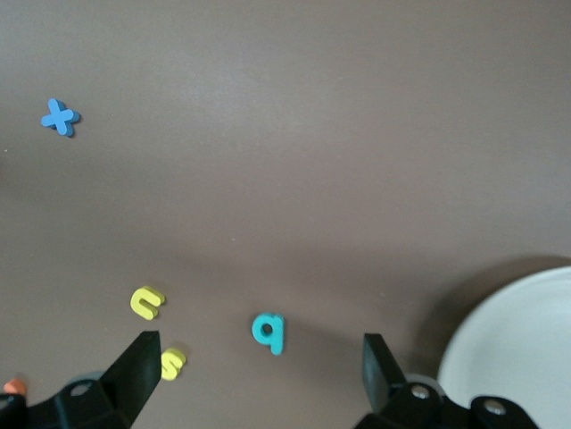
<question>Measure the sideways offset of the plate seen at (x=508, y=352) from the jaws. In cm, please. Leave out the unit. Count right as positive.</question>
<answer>+18</answer>
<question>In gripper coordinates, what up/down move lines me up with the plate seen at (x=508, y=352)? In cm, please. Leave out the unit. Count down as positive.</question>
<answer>+5</answer>
